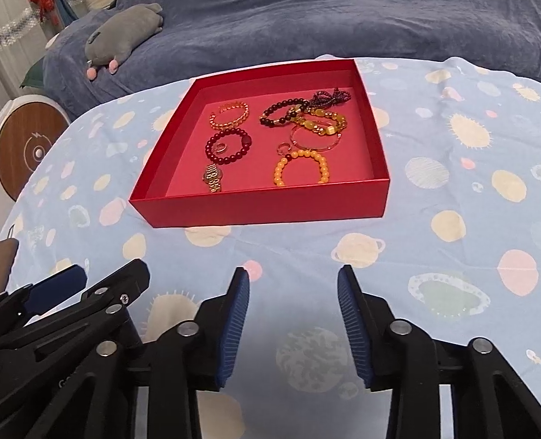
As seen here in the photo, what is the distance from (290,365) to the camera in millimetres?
185

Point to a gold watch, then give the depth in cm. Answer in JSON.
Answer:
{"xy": [212, 177], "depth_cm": 30.3}

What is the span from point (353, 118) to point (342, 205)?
157mm

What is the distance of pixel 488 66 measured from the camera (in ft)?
2.09

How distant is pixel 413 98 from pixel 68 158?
62.8cm

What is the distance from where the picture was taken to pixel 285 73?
0.36 meters

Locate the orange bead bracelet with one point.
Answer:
[301,169]

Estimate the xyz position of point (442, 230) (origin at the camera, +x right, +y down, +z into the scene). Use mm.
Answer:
(151, 12, 215)

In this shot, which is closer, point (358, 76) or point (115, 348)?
point (115, 348)

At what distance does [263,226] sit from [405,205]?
0.14 m

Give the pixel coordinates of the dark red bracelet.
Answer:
[228, 147]

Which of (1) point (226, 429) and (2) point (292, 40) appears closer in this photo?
(1) point (226, 429)

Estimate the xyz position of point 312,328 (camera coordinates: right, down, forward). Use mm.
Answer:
(30, 82, 198)

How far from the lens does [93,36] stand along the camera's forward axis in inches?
32.25

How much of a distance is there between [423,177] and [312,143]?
0.13 meters

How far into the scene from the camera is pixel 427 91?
338mm

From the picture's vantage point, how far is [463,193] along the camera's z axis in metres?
0.23

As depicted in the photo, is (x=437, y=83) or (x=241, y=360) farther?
(x=437, y=83)

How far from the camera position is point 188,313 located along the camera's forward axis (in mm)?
226

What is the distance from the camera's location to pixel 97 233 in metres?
0.31

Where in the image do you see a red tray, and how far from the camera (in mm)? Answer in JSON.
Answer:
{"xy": [264, 210], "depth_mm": 244}
